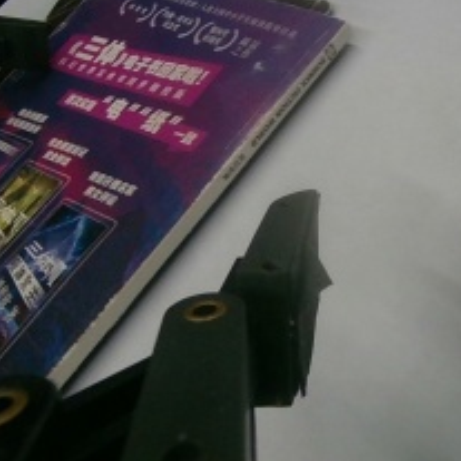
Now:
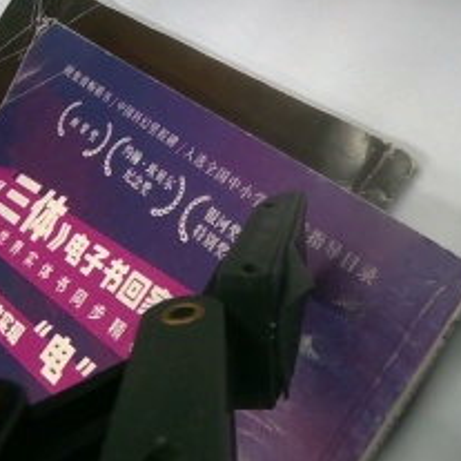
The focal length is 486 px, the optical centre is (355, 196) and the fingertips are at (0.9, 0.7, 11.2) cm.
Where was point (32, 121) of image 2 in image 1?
[102, 9]
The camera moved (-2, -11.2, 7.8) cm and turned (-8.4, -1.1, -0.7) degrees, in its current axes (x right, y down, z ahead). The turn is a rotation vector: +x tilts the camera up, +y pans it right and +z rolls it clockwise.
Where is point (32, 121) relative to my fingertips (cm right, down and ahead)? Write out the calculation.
Same point in image 1: (102, 9)
Lens distortion: small
With the camera's turn undone = (102, 9) rotated by (8.4, 1.1, 0.7) degrees = (99, -79)
Disparity in y = -79 - 121 = -200 px
Pixels from centre = -79 - 196 = -275 px
Depth = (focal length * move down - pixels from centre * move ahead) / disparity = (486 * (-11.2) - (-275) * 7.8) / (-200) = (-5443.2 - (-2145)) / (-200) = -3298.2 / (-200) = 16.5 cm
Right of the camera = (x - centre x) * depth / focal length = (32 - 355) * 16.5 / 486 = -11.0 cm
Down from the camera = (y - centre y) * depth / focal length = (121 - 196) * 16.5 / 486 = -2.5 cm
Offset = (right, down, depth) - fingertips = (-11.0, -2.5, 16.5) - (0.9, 0.7, 11.2) = (-11.9, -3.2, 5.3) cm
Between the fingers? no
